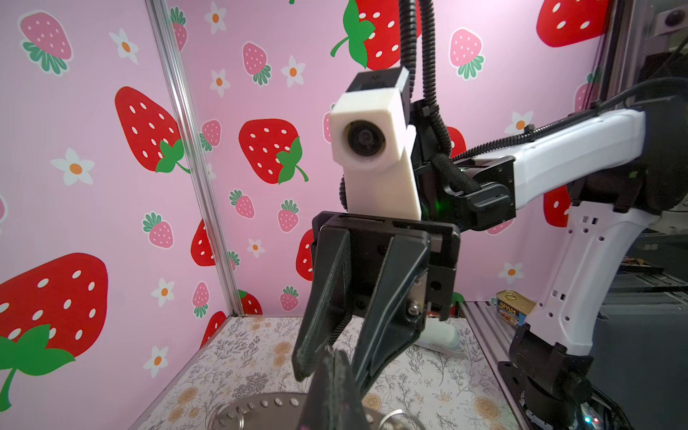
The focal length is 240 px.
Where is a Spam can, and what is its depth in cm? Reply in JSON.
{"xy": [514, 306], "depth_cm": 58.5}
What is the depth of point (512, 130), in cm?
55.6
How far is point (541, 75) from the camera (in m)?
0.518
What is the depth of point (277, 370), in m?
0.569
